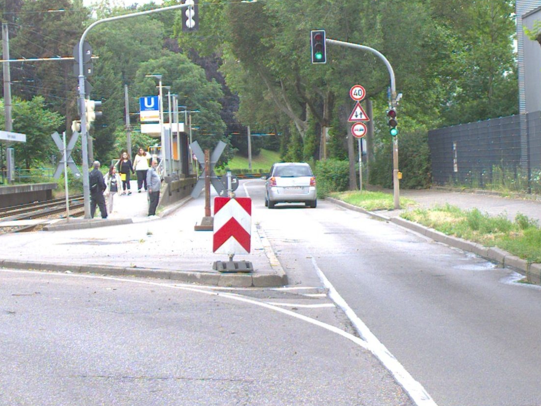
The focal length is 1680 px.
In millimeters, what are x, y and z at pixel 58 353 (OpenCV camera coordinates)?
(-1730, 1214, 13668)

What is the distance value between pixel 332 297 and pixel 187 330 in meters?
4.51

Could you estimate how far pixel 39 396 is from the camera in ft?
36.4

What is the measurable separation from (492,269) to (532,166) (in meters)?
27.8

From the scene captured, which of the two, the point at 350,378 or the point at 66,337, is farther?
the point at 66,337

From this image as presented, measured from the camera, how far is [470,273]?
79.5 ft

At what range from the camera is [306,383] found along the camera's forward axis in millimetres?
11935

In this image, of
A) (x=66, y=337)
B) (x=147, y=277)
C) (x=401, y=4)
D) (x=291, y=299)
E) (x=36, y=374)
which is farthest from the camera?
(x=401, y=4)

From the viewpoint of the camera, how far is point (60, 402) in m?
10.7

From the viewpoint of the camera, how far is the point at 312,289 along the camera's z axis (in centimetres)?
2118

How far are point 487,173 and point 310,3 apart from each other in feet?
36.1

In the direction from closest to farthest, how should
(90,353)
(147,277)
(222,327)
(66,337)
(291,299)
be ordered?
(90,353)
(66,337)
(222,327)
(291,299)
(147,277)

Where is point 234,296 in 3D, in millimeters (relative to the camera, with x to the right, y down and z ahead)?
(-425, 1083, 19590)

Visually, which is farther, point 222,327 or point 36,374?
point 222,327

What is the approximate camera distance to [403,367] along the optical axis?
1292 cm

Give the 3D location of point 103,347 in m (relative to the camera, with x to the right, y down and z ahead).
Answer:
(-1.39, 1.20, 13.99)

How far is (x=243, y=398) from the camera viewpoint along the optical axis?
36.6 feet

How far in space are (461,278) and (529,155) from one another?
30.6m

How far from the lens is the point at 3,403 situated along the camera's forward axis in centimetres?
1068

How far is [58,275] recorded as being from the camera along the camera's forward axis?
23.5m

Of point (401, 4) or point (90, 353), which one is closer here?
point (90, 353)

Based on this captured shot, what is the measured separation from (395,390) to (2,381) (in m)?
2.74

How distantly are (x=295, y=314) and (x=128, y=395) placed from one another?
646 centimetres
